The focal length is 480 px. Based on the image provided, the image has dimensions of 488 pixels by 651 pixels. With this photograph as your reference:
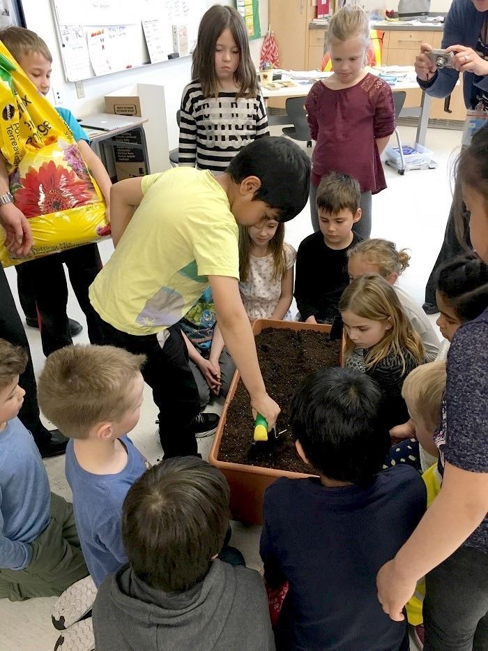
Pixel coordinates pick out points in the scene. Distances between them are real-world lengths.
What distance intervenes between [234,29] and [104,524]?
6.76 ft

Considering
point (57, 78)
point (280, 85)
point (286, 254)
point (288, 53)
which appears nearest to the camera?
point (286, 254)

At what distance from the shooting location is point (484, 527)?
2.82ft

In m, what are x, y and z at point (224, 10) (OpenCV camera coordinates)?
(-0.09, -1.39, 2.12)

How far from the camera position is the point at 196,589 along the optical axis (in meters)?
0.84

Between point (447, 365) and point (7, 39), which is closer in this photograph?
point (447, 365)

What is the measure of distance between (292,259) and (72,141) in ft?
3.36

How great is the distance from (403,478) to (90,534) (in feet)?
2.38

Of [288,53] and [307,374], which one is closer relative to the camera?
[307,374]

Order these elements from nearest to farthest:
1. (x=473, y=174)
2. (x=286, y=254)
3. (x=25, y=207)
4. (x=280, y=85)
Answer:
1. (x=473, y=174)
2. (x=25, y=207)
3. (x=286, y=254)
4. (x=280, y=85)

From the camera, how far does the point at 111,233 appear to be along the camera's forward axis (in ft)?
5.61

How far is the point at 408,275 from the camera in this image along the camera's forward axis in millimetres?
3016

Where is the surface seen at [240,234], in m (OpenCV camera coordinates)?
(-0.02, -0.40, 2.09)

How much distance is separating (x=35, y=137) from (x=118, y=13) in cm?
303

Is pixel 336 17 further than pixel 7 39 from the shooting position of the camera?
Yes

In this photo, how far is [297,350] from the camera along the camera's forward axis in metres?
2.02

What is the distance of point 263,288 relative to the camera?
2203mm

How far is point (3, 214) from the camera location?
162cm

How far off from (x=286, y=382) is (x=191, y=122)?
1.37m

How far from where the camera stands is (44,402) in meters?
1.12

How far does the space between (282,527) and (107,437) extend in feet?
1.48

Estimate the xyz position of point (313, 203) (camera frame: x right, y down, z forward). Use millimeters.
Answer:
(368, -647, 2559)

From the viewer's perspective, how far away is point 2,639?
1.33m
